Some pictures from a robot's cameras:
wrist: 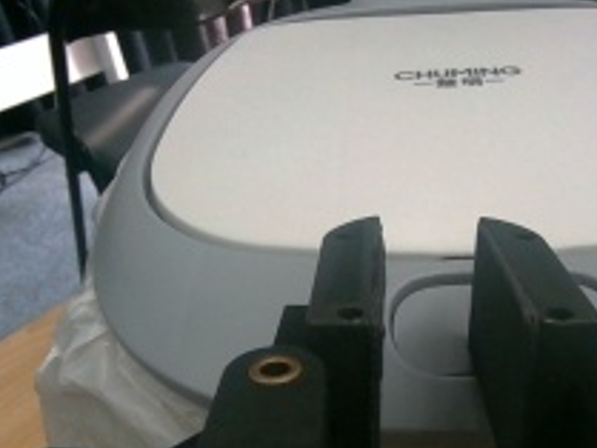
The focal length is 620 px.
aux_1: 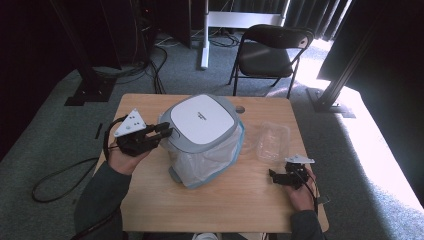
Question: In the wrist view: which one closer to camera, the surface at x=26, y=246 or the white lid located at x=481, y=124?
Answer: Comparing the surface at x=26, y=246 and the white lid located at x=481, y=124, the smaller distance from the camera belongs to the white lid located at x=481, y=124.

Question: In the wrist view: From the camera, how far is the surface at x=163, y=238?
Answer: The distance between the camera and the surface at x=163, y=238 comes out to 0.128 m.

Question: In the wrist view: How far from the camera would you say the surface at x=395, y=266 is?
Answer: From the lens, the surface at x=395, y=266 is about 0.103 m away.

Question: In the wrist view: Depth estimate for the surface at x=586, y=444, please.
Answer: The surface at x=586, y=444 has a depth from the camera of 0.070 m.

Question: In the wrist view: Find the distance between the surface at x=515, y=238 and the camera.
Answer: The camera is separated from the surface at x=515, y=238 by 0.089 m.

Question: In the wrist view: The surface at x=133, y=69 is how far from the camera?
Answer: Relative to the camera, the surface at x=133, y=69 sits at a depth of 2.055 m.

